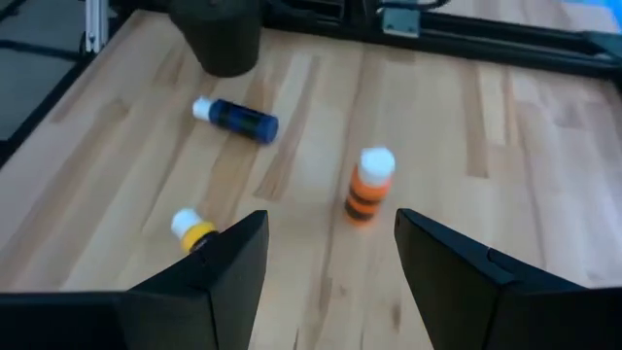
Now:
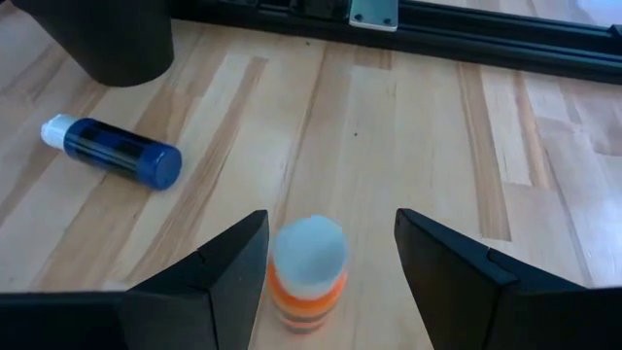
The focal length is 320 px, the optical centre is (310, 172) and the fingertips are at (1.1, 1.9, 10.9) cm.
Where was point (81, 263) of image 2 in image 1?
[225, 187]
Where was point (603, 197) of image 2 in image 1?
[555, 154]
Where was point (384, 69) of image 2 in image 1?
[408, 64]
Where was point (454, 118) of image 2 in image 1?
[456, 100]
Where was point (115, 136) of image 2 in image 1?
[241, 110]
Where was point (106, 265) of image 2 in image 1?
[241, 188]
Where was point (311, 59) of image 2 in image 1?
[355, 57]
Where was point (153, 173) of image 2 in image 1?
[266, 133]
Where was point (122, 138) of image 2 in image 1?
[246, 111]
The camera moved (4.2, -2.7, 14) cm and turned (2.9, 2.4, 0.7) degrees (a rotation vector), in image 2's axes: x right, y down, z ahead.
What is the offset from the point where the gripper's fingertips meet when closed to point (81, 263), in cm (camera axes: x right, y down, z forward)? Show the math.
Same point in image 1: (225, 187)
Lens distortion: small
Without the rotation = (225, 187) rotated by (-2.9, -2.4, -0.7) degrees = (210, 205)
Shift in x = 210 - 81 = 129 px
Pixels from centre = 210 - 310 = -100 px
Depth = (focal length * move right - pixels from centre * move ahead) / shift = (320 * 4.2 - (-100) * 14) / 129 = (1344 - (-1400)) / 129 = 2744 / 129 = 21.3 cm
Right of the camera ≈ -15.5 cm
Down from the camera ≈ 6.2 cm
Offset = (right, down, depth) - fingertips = (-15.5, 6.2, 21.3) - (1.1, 1.9, 10.9) = (-16.6, 4.3, 10.4) cm
Between the fingers? no
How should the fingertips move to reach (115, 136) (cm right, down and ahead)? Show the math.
Same point in image 1: (241, 110)
Lens distortion: small
Without the rotation = (241, 110) rotated by (-2.9, -2.4, -0.7) degrees = (227, 127)
Shift in x = 227 - 115 = 112 px
Pixels from centre = 227 - 310 = -83 px
Depth = (focal length * move right - pixels from centre * move ahead) / shift = (320 * 4.2 - (-83) * 14) / 112 = (1344 - (-1162)) / 112 = 2506 / 112 = 22.4 cm
Right of the camera ≈ -13.9 cm
Down from the camera ≈ -2.5 cm
Offset = (right, down, depth) - fingertips = (-13.9, -2.5, 22.4) - (1.1, 1.9, 10.9) = (-15.0, -4.4, 11.5) cm
Between the fingers? no
